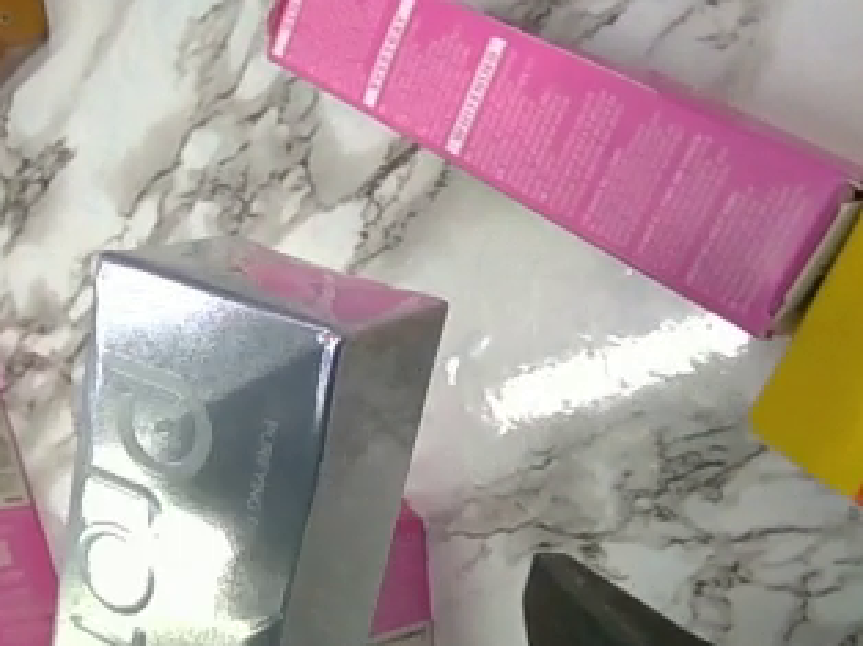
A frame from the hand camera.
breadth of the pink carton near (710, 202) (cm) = 3.2
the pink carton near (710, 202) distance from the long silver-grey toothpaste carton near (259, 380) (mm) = 108
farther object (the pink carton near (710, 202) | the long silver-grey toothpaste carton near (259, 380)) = pink carton
